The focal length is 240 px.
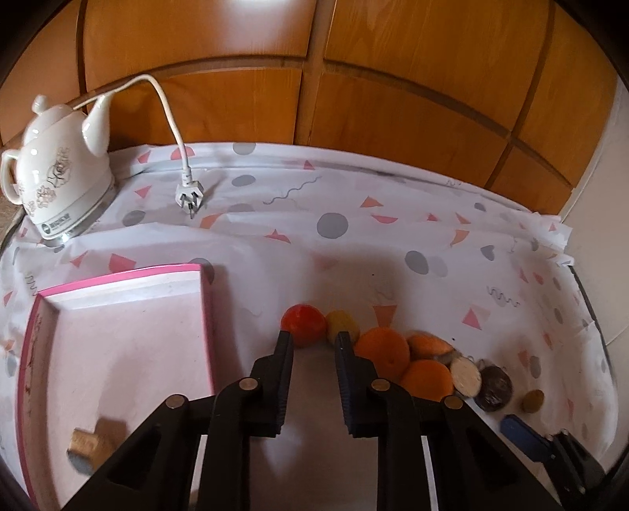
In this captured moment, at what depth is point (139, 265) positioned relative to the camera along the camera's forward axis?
0.179 metres

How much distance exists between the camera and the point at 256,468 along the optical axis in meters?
0.107

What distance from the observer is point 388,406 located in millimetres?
67

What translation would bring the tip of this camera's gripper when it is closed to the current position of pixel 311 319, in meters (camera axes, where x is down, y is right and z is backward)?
(-0.005, 0.000, -0.028)

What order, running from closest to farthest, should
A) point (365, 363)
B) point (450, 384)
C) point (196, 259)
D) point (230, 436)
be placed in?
point (230, 436) → point (365, 363) → point (450, 384) → point (196, 259)

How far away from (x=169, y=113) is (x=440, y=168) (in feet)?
1.365

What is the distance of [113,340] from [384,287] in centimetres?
23.8

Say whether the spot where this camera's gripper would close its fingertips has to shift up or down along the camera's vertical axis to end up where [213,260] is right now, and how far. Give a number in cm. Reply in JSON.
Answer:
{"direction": "up", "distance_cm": 4.6}

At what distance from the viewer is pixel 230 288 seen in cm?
18.0

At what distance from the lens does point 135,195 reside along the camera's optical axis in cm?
24.2

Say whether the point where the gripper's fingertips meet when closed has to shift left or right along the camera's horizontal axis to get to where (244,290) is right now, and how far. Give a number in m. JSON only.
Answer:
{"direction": "left", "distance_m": 0.052}

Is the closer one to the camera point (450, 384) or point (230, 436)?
point (230, 436)

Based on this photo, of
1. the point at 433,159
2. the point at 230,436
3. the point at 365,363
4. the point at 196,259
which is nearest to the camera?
the point at 230,436

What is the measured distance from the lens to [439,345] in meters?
0.171

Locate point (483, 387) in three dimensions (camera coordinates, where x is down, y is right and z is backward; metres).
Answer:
(0.094, 0.142, -0.146)

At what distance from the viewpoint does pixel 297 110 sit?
11.25 inches

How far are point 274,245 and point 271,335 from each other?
8.1cm

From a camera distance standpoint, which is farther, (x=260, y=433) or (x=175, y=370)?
(x=175, y=370)

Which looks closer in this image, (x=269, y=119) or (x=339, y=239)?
(x=339, y=239)

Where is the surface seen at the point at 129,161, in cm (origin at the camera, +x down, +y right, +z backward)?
(-17.1, -27.7, -25.8)

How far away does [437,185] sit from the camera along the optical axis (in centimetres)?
35.0

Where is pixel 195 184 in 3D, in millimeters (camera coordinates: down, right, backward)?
(-98, -127, -228)

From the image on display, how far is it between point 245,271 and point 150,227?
0.352 feet

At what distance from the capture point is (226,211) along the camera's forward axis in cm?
23.3

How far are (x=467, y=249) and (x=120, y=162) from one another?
1.699 ft

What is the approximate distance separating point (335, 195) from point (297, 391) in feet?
0.737

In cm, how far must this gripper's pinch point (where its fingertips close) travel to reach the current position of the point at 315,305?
6.0
